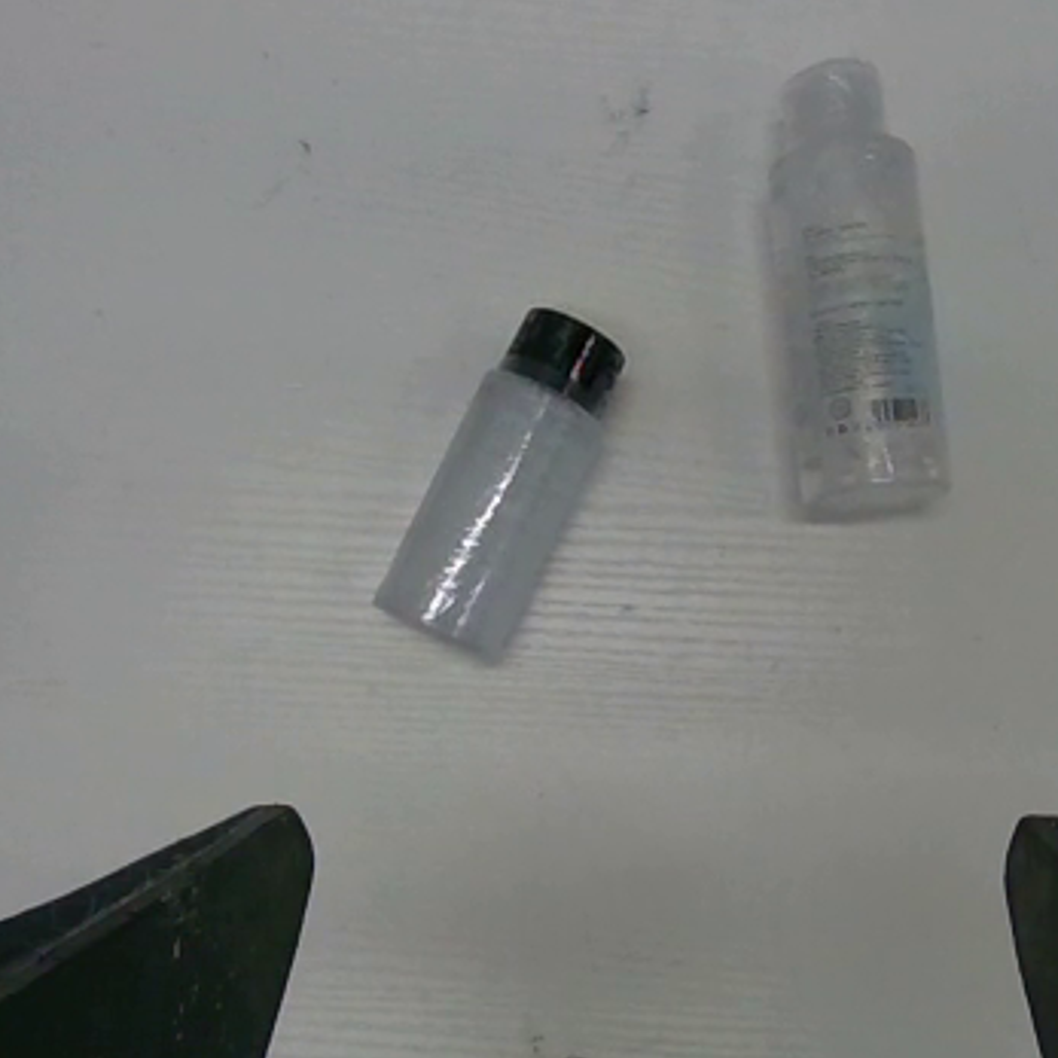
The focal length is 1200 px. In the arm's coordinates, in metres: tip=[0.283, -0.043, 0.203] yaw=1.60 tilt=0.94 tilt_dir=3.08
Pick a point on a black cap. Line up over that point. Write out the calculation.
Black cap: at (562, 355)
Spot straight below the gripper: (599, 795)
Offset right in the image ≈ -0.012 m
Offset up in the image ≈ 0.114 m
Image right, in the arm's axes = (cos(yaw), sin(yaw)) = (cos(1.60), sin(1.60)) = (-0.029, 1.000)
Image up, in the arm's axes = (-sin(yaw), cos(yaw)) = (-1.000, -0.029)
Move = offset right × image right + offset up × image up = -0.012 × (-0.029, 1.000) + 0.114 × (-1.000, -0.029) = (-0.114, -0.015) m
New position = tip + move = (0.283, -0.043) + (-0.114, -0.015) = (0.169, -0.058) m
Distance to move = √((-0.114)² + (-0.015)²) = 0.115 m
Lined up to begin with (within 0.02 m)? 0.115 ≥ 0.02, so no
